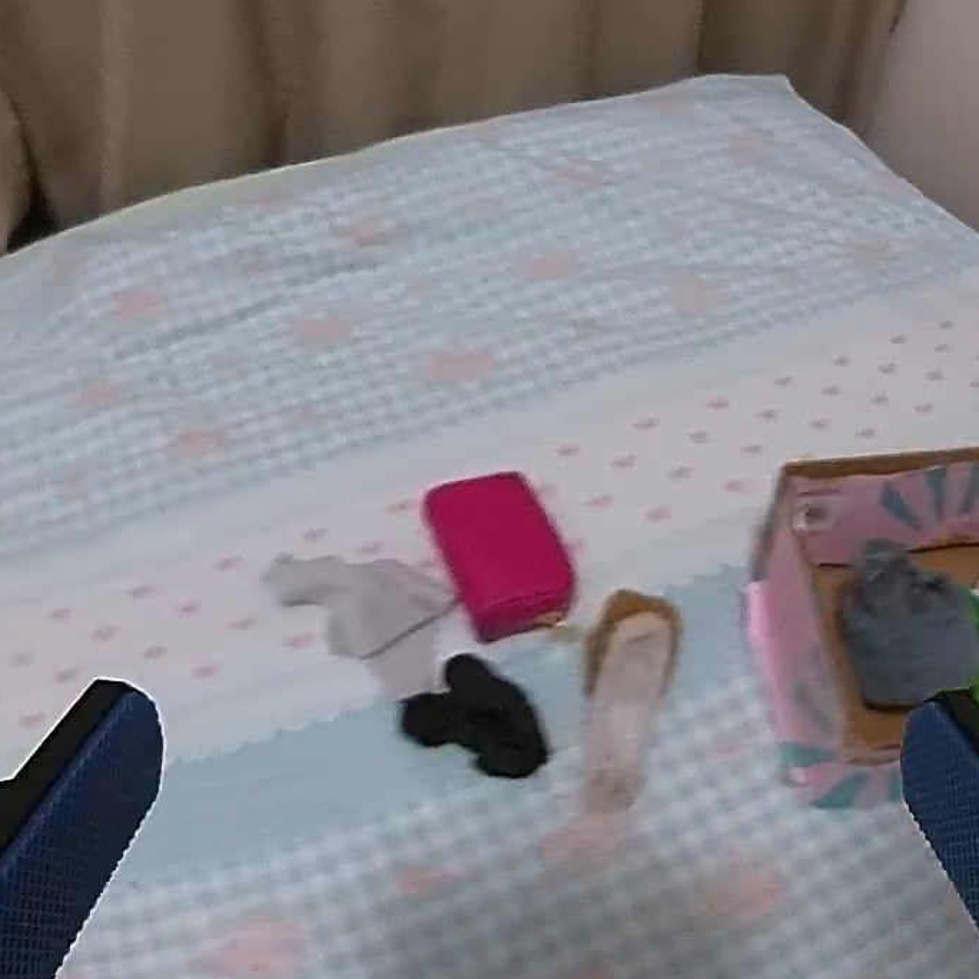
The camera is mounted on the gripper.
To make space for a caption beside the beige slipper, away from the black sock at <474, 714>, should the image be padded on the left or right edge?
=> Right.
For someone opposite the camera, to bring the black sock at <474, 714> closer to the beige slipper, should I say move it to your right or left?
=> Left.
